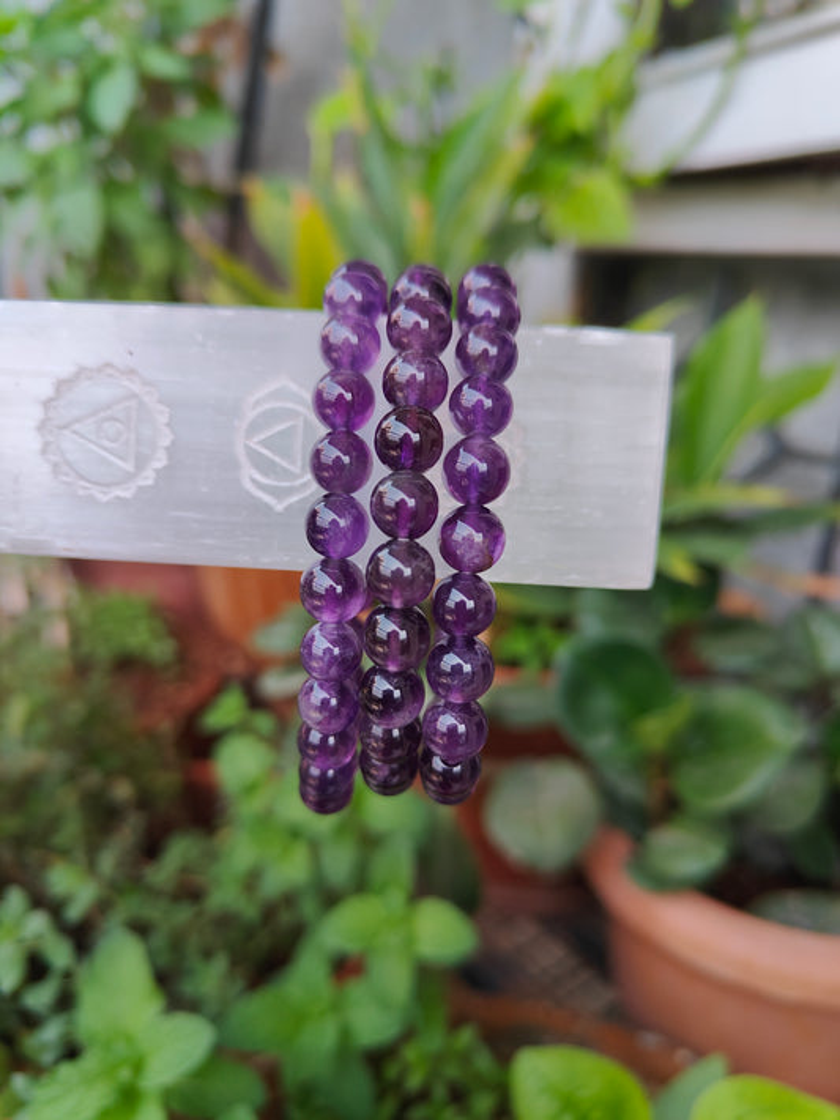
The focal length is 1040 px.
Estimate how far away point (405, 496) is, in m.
0.121
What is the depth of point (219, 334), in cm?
13.5
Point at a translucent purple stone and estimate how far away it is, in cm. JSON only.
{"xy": [472, 539], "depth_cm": 12.4}
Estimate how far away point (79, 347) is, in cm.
13.6
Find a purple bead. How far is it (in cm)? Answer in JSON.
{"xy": [404, 504], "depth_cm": 12.1}
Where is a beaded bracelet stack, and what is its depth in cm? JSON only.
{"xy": [402, 526], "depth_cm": 12.2}
